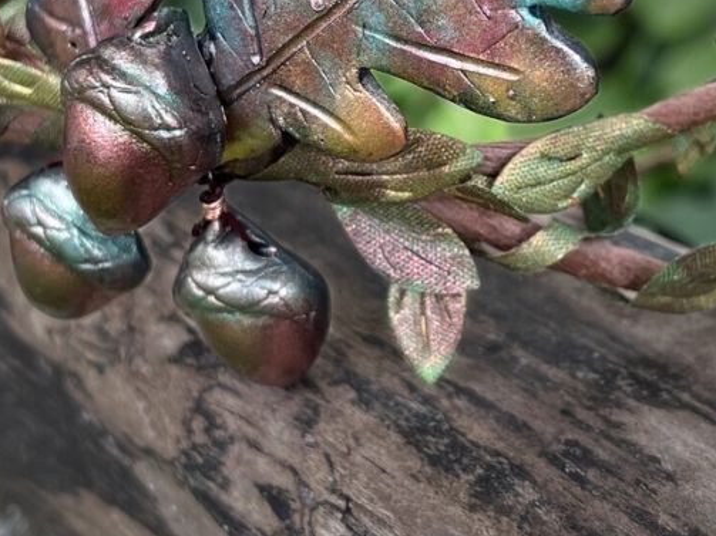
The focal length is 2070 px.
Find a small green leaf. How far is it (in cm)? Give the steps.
Position in the image: (574, 161)
Edges: (497, 196), (659, 122)
Span in pixels = √((659 − 497)² + (196 − 122)²) = 178 px
Actual span ≈ 2.4 cm
Depth = focal length × actual span ÷ span in pixels = 2070 × 2.4 ÷ 178 = 27.9 cm
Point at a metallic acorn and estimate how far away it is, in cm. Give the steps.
Position in the image: (140, 124)
Edges: (107, 231), (172, 13)
Span in pixels = √((172 − 107)² + (231 − 13)²) = 227 px
Actual span ≈ 2.9 cm
Depth = focal length × actual span ÷ span in pixels = 2070 × 2.9 ÷ 227 = 26.4 cm
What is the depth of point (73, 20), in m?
0.286
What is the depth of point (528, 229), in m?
0.286
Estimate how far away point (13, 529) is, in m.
0.349
